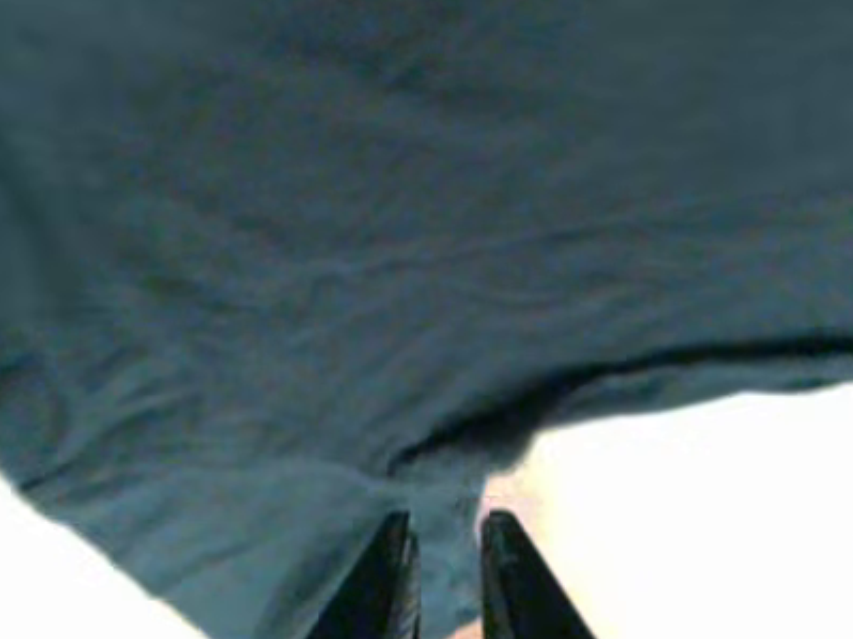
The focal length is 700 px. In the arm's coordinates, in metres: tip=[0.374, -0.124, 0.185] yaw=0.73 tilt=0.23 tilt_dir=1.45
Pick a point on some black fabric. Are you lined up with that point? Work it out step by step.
Black fabric: at (362, 195)
Going straight down, the gripper lands at: (370, 241)
Error right in the picture ≈ -0.003 m
Error up in the picture ≈ 0.019 m
Picture right, in the arm's axes = (cos(yaw), sin(yaw)) = (cos(0.73), sin(0.73)) = (0.745, 0.667)
Picture up, in the arm's axes = (-sin(yaw), cos(yaw)) = (-0.667, 0.745)
Move = error right × picture right + error up × picture up = -0.003 × (0.745, 0.667) + 0.019 × (-0.667, 0.745) = (-0.015, 0.012) m
New position = tip + move = (0.374, -0.124) + (-0.015, 0.012) = (0.359, -0.112) m
Length of the move = √((-0.015)² + 0.012²) = 0.019 m
Lined up (within 0.02 m)? 0.019 < 0.02, so yes
